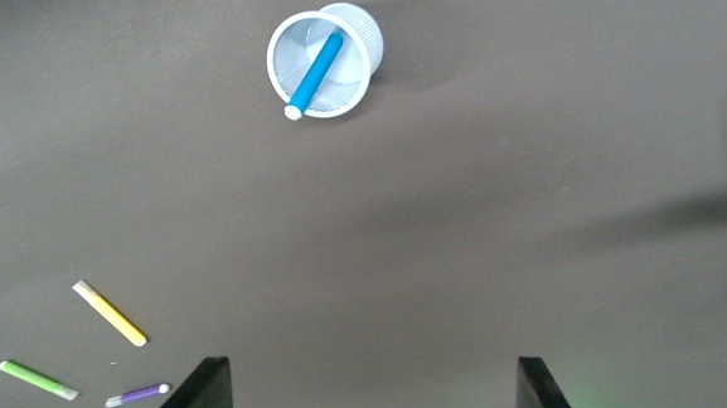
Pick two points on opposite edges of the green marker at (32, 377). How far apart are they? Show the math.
Physical size ≈ 14.0 cm
Opposite edges: (0, 362), (75, 397)
Apparent size = √((75 - 0)² + (397 - 362)²) = 83 px
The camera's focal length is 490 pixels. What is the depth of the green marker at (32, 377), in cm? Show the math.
Depth = focal length · physical size / apparent size = 490 · 14.0 / 83 = 82.7 cm
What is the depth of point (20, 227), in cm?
69.7
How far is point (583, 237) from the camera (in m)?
0.55
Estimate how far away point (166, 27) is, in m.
0.53
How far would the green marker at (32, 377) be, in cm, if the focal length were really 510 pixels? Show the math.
Depth = focal length · physical size / apparent size = 510 · 14.0 / 83 = 86.0 cm
